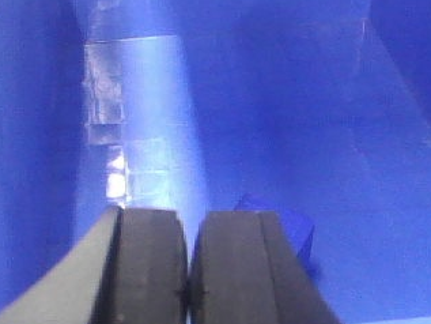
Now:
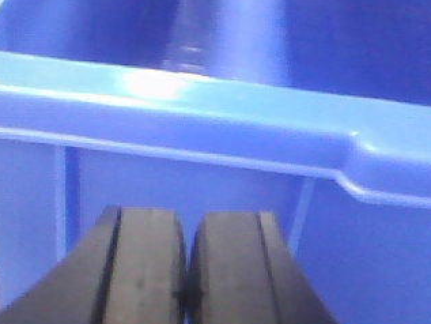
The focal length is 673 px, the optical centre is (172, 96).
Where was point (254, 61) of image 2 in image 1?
[165, 126]
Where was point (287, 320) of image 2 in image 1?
on the gripper
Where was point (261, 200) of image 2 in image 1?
out of view
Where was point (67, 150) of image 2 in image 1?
out of view
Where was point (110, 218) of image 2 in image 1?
on the gripper
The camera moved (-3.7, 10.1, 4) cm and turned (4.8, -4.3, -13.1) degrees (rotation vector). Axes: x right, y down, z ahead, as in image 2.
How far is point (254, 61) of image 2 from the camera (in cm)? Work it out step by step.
Match in image 1: (165, 126)
Lens distortion: small
Corrected for the turn = (165, 126) rotated by (-4.8, 4.3, 13.1) degrees = (202, 186)
Shift in y = 186 − 61 = 125 px
Pixels from centre = 186 − 96 = 90 px
Depth = (focal length × move down − pixels from centre × move ahead) ÷ shift = (673 × 10.1 − 90 × 4) ÷ 125 = (6797.3 − 360) ÷ 125 = 6437.3 ÷ 125 = 51.5 cm
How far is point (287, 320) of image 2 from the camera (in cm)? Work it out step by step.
Match in image 1: it moves with the camera, so can't triangulate
Depth ≈ 8.6 cm
